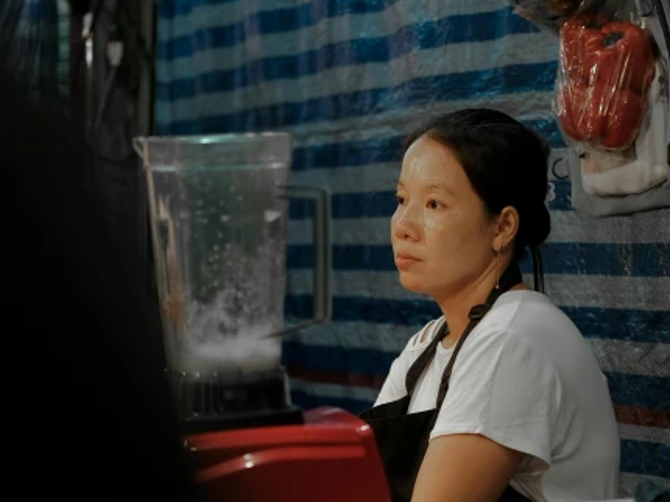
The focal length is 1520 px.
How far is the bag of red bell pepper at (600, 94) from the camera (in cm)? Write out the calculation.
Opposite edges: (605, 20), (605, 151)
True size ≈ 28.2 cm
Size in the image = 151 - 20 = 131 px
Distance = focal length × true size / size in the image = 1520 × 28.2 / 131 = 327.2 cm
